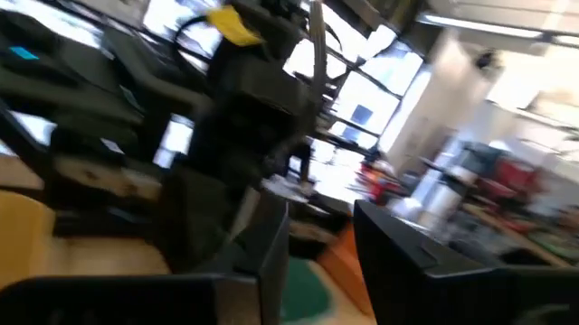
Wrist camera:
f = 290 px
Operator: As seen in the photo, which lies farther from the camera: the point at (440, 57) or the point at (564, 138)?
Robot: the point at (440, 57)
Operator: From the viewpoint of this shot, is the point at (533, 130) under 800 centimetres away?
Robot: yes
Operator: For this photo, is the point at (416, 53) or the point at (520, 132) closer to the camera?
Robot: the point at (520, 132)
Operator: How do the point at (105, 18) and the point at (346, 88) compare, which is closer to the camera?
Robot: the point at (105, 18)
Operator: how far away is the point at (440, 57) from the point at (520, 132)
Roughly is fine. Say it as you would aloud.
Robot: one hundred sixty-three centimetres
